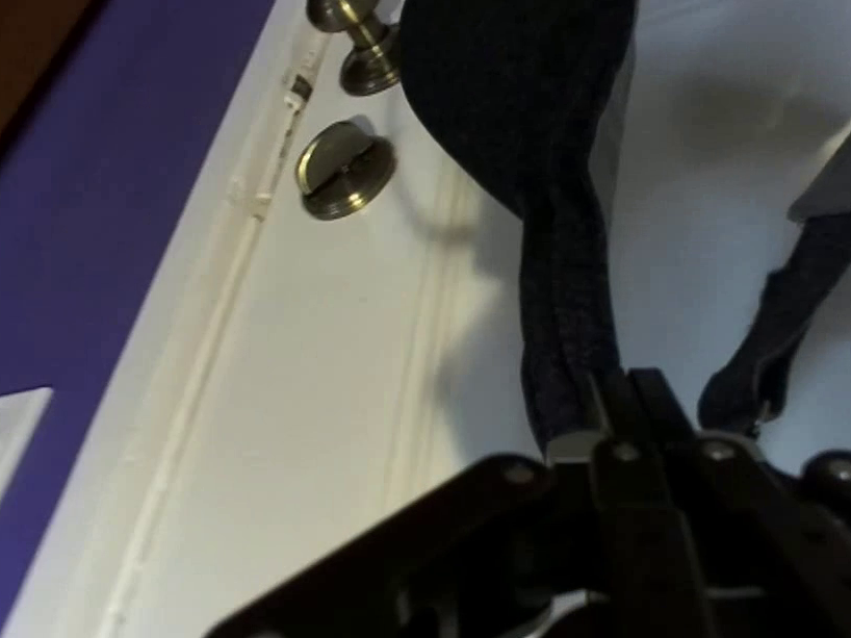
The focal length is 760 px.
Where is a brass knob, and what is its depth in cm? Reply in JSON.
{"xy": [346, 159], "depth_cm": 44.4}
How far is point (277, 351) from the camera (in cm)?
39.8
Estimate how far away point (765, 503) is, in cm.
10.6
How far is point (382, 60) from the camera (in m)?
0.501
